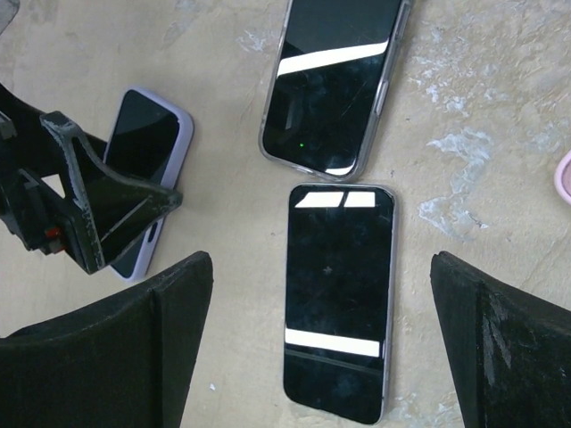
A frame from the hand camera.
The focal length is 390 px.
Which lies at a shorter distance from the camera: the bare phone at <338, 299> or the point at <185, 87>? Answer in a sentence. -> Looking at the bare phone at <338, 299> and the point at <185, 87>, the camera sits closer to the bare phone at <338, 299>.
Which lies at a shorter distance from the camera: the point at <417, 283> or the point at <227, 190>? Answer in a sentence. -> Looking at the point at <417, 283> and the point at <227, 190>, the camera sits closer to the point at <417, 283>.
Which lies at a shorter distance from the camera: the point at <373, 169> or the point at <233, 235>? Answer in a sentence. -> Looking at the point at <373, 169> and the point at <233, 235>, the camera sits closer to the point at <373, 169>.
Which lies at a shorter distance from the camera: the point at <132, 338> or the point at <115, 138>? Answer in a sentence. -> Looking at the point at <132, 338> and the point at <115, 138>, the camera sits closer to the point at <132, 338>.
